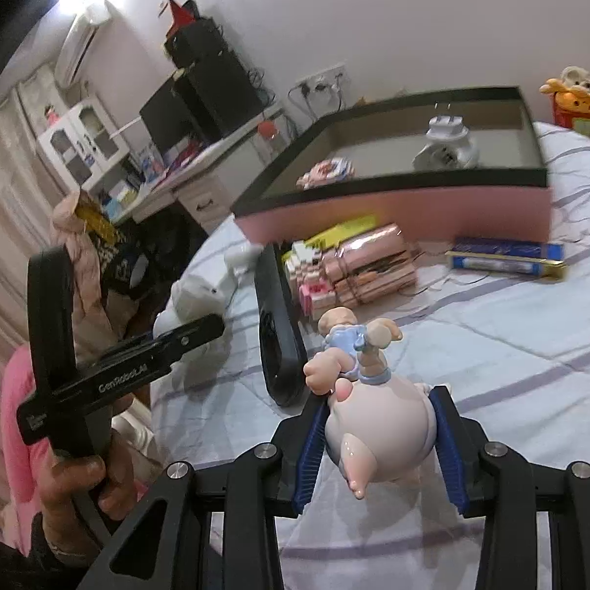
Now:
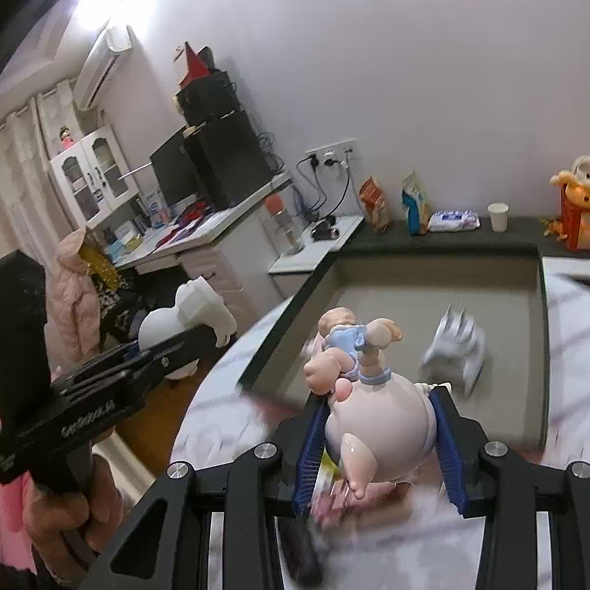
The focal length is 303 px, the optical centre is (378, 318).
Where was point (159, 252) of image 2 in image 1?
[155, 193]
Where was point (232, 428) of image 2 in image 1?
[226, 269]
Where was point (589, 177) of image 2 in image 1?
[578, 84]
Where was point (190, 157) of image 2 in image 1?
[181, 98]
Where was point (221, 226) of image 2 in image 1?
[216, 154]
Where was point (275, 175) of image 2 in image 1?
[267, 106]
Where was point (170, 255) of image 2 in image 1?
[165, 193]
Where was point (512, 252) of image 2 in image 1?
[495, 94]
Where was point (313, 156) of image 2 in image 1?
[303, 84]
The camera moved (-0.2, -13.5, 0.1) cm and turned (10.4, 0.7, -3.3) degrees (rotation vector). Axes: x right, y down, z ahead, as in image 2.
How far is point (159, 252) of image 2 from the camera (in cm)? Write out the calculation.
Same point in image 1: (155, 193)
Lens distortion: too large to triangulate
Depth ≈ 107.2 cm
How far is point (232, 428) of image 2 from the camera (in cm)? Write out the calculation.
Same point in image 1: (226, 269)
Lens distortion: too large to triangulate
Depth ≈ 30.3 cm
